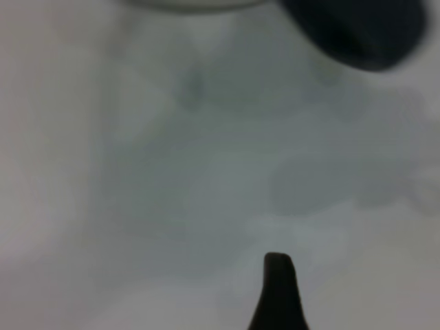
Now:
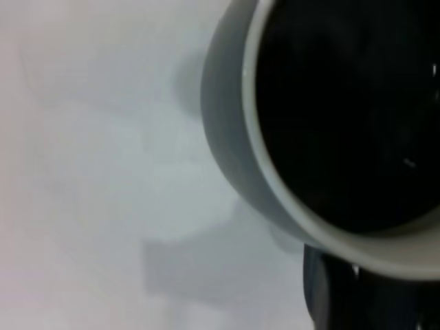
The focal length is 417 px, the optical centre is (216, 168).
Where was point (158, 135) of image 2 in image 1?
out of view
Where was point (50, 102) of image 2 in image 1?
out of view
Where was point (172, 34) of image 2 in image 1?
out of view
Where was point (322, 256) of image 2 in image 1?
on the gripper
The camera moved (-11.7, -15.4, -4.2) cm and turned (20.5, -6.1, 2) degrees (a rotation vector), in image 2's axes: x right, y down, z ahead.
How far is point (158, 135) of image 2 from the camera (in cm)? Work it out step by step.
Same point in image 1: out of view, so can't triangulate
Estimated depth ~ 18.9 cm
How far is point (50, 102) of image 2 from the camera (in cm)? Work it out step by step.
Same point in image 1: out of view, so can't triangulate
Estimated depth ~ 18.5 cm
